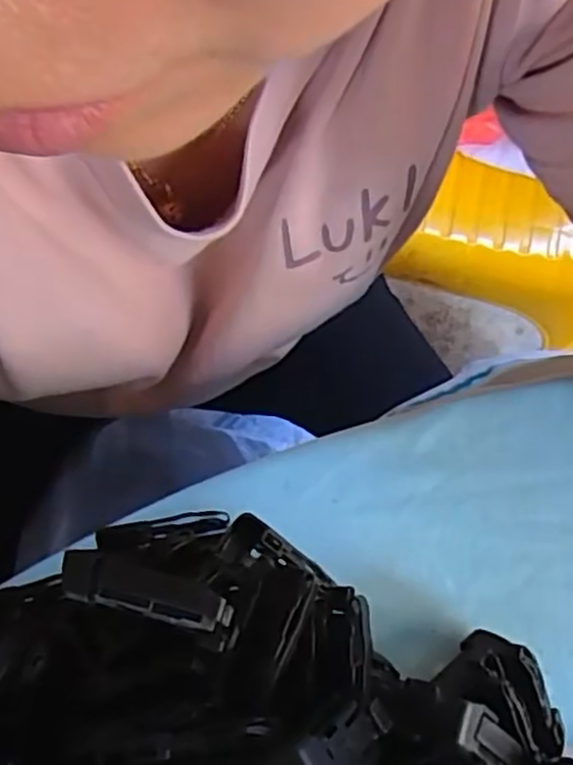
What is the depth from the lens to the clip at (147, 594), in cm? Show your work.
Edges: (63, 564), (229, 623)
Physical size across the line of sight ≈ 4.6 cm
Size in pixels = √((229 - 63)² + (623 - 564)²) = 176 px
Focal length ≈ 720 px
Depth = focal length · physical size / size in pixels = 720 · 4.6 / 176 = 18.8 cm
